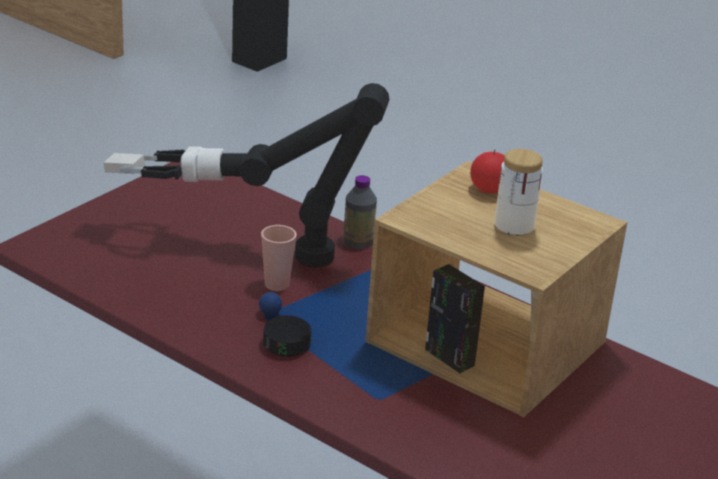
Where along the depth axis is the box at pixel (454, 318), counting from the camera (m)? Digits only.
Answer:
2.36
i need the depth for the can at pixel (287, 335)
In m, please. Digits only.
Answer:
2.41
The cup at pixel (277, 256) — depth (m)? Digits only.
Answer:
2.55
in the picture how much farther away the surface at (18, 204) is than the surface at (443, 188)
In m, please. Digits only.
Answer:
1.89
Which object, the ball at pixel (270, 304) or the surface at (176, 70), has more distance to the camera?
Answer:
surface at (176, 70)
